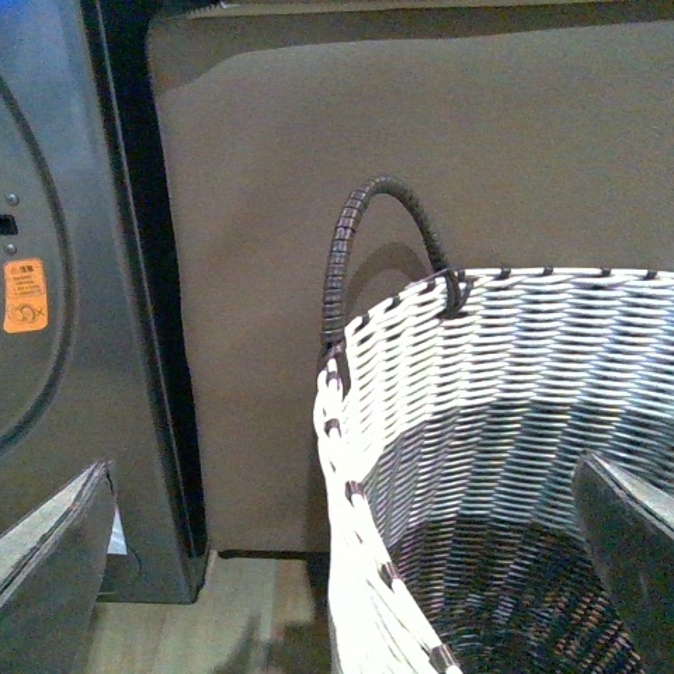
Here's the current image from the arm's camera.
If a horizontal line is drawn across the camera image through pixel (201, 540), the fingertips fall above it.
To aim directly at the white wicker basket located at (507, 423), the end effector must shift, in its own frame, down.
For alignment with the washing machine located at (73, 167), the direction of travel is left.
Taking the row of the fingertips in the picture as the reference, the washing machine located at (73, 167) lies above it.
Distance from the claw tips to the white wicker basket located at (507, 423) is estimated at 435mm.
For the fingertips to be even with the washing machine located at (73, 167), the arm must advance 308mm.
